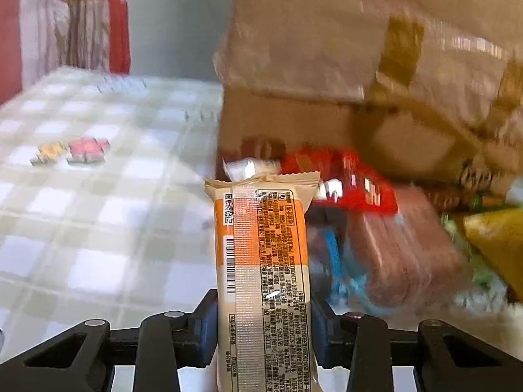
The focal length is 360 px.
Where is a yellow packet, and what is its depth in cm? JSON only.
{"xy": [265, 337], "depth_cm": 12.2}
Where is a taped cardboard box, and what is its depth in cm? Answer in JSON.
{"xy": [375, 37], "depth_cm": 21.9}
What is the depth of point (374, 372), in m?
0.071
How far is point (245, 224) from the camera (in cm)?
14.0
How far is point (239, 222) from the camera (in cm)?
14.0
